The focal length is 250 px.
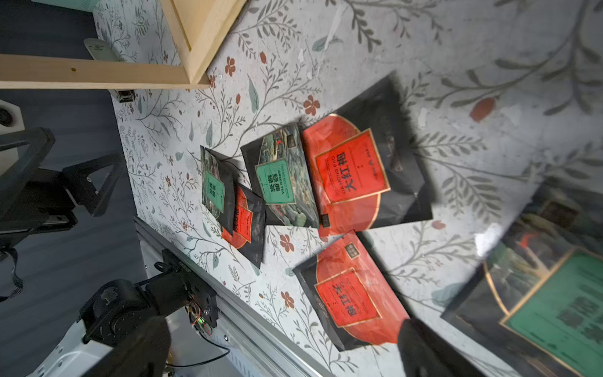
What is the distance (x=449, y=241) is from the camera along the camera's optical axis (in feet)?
0.49

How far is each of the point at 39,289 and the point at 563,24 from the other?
2.773 ft

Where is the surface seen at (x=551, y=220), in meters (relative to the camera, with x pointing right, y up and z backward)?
(0.112, -0.013, -0.118)

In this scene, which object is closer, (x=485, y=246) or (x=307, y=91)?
(x=485, y=246)

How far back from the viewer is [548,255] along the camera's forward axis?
0.12 m

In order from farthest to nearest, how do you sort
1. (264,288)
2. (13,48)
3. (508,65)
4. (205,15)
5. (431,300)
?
(13,48) > (264,288) > (205,15) > (431,300) > (508,65)

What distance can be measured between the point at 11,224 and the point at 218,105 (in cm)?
22.2

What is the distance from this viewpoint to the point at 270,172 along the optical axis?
226mm

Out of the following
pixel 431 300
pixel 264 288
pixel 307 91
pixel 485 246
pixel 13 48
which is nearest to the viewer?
pixel 485 246

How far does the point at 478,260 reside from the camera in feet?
0.47

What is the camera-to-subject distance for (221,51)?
0.24 metres

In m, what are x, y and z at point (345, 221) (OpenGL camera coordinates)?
(0.033, -0.023, -0.188)

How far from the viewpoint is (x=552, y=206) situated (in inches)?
4.62

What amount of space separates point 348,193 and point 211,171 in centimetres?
18.2

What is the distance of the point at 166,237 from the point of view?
19.09 inches

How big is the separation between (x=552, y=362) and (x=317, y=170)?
0.16m

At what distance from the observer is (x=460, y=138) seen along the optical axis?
0.13 meters

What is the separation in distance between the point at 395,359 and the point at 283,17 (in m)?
0.26

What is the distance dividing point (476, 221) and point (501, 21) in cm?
8.8

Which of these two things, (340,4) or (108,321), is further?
(108,321)

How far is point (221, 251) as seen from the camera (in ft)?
1.11

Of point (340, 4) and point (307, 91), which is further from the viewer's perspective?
point (307, 91)

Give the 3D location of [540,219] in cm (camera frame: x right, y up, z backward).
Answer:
(10.9, -1.3, -12.1)
